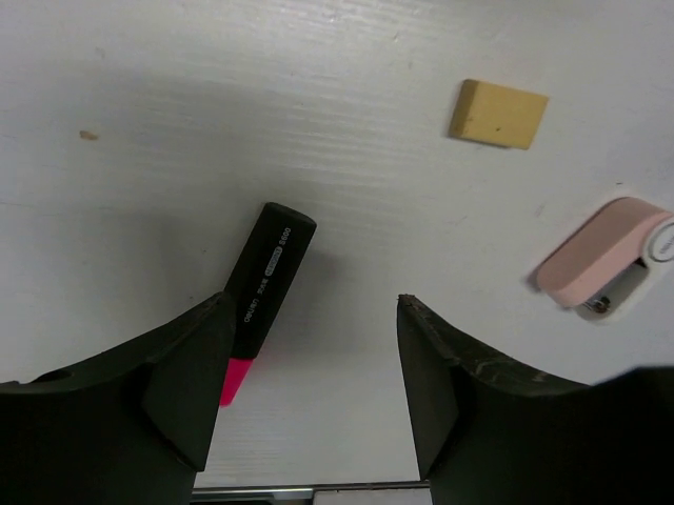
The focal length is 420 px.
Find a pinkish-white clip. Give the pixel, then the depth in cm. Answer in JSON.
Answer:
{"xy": [606, 254], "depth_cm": 19.2}

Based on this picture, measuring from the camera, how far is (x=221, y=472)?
0.248m

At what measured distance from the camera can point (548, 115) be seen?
179 mm

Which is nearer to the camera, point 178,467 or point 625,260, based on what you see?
point 178,467

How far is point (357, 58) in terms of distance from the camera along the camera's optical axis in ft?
0.513

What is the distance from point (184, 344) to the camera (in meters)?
0.099

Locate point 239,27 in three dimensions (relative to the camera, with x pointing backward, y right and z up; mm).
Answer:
(-146, -32, 81)

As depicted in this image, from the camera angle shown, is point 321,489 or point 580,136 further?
point 321,489

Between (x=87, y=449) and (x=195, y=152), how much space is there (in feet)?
0.407

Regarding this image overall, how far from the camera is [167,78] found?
0.489ft

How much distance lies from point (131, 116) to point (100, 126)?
12 millimetres

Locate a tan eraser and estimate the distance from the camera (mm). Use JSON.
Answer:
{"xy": [500, 115], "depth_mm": 164}

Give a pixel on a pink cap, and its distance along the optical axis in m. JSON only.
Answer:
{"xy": [235, 380], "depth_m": 0.199}

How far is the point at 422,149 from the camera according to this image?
6.98 inches

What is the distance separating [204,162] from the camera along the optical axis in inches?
6.49

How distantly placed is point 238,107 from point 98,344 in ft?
0.423

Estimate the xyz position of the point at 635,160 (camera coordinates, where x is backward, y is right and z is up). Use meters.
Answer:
(-0.197, 0.148, 0.046)

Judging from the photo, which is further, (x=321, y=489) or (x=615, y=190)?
(x=321, y=489)

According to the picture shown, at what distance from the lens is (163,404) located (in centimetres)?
8.7

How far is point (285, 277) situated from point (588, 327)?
18.6 cm
